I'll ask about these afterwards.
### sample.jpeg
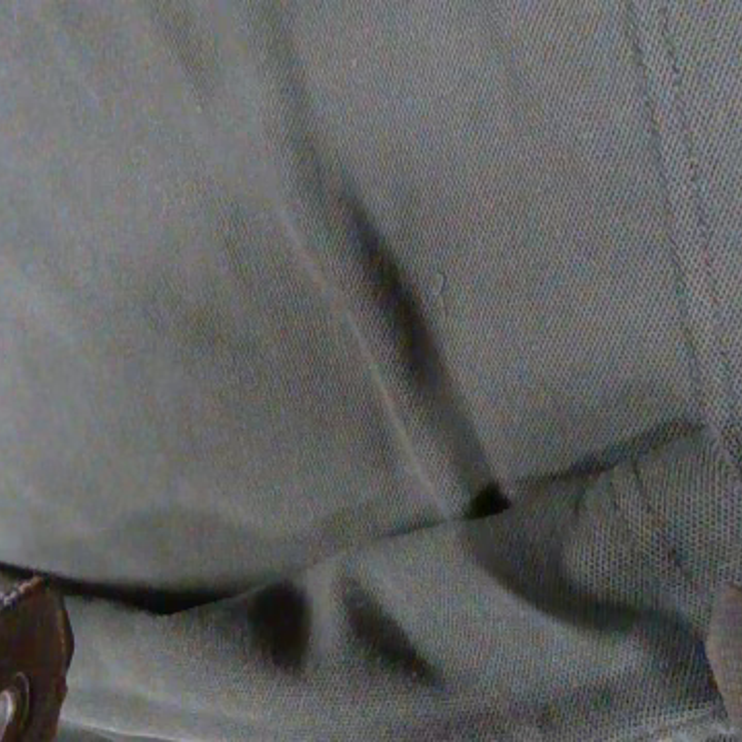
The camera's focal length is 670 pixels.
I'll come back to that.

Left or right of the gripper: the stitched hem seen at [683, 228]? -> right
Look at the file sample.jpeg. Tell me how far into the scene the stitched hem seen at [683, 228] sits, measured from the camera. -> 11.6 centimeters
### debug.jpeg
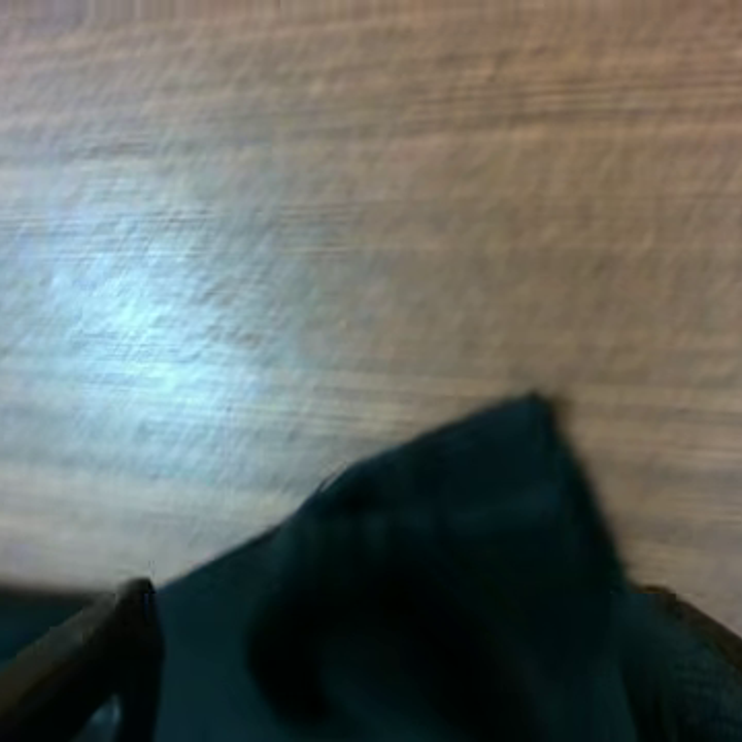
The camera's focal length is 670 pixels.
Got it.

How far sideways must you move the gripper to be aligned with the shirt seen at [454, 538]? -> right 0.9 centimeters
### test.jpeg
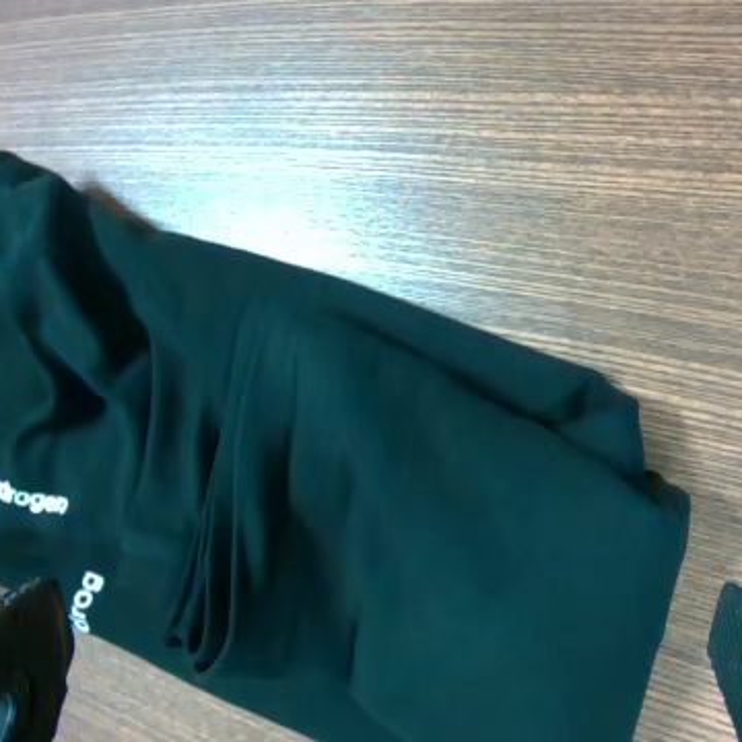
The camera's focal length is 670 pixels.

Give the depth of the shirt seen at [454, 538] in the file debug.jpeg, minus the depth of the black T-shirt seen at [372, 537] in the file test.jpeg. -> -13.3 centimeters
